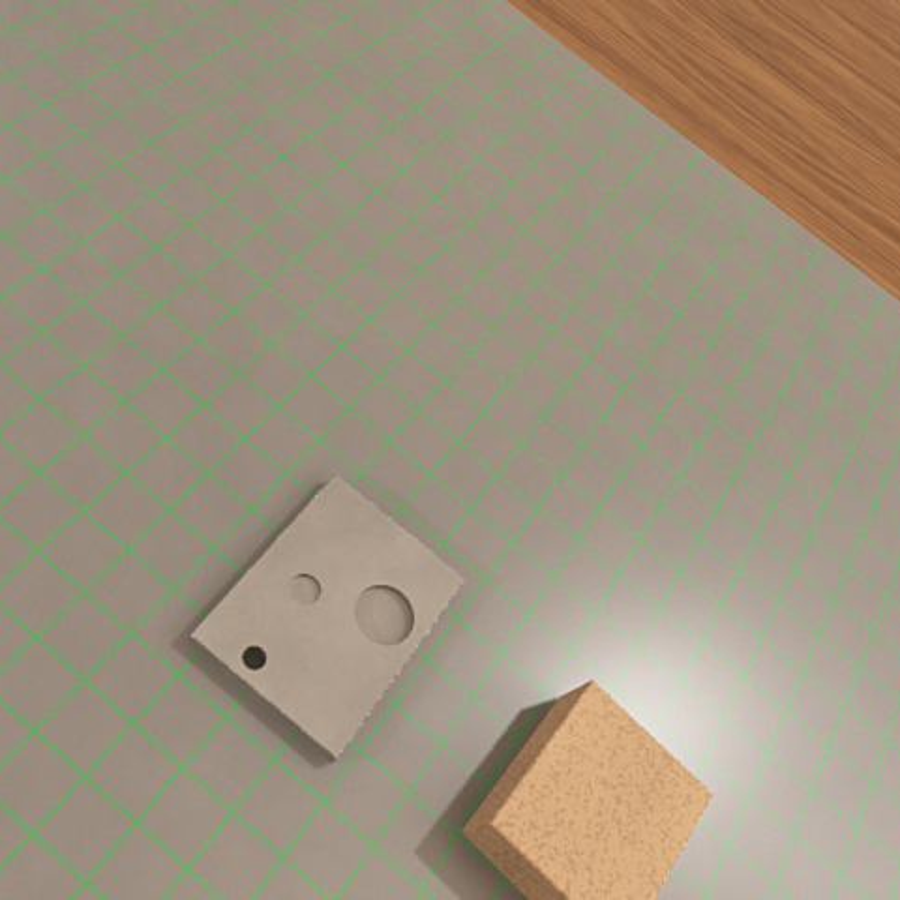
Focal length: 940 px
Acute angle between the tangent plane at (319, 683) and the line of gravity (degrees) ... 90°
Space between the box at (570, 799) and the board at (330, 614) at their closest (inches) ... 2.4 inches
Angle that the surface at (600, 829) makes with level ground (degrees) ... 0°
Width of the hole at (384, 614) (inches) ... 1.1 inches
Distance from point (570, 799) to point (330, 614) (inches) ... 5.0 inches
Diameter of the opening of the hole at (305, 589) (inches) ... 0.6 inches
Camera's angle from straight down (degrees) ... 36°
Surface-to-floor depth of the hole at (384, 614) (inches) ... 0.2 inches
